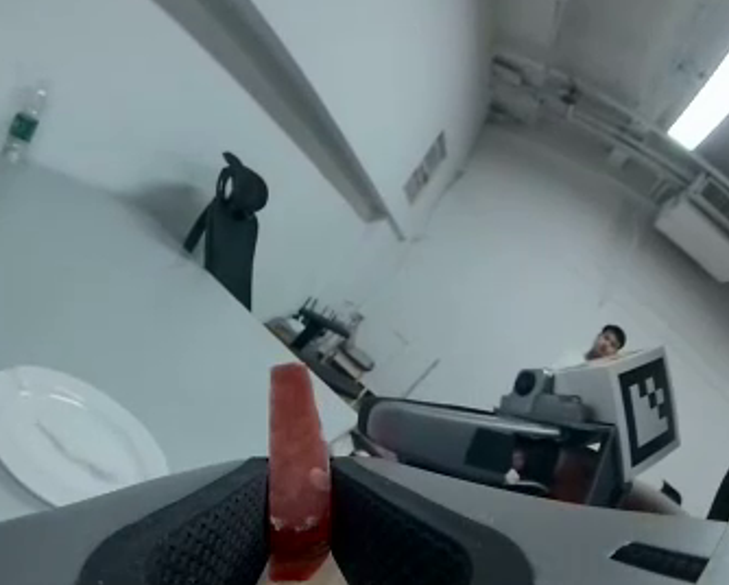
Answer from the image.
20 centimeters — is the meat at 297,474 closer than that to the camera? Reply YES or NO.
YES.
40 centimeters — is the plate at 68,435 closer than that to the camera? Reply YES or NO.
YES.
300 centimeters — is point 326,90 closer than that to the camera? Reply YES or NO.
YES.
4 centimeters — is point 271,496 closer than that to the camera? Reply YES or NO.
NO.
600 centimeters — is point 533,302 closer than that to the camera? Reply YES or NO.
YES.
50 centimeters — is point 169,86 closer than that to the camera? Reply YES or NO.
NO.
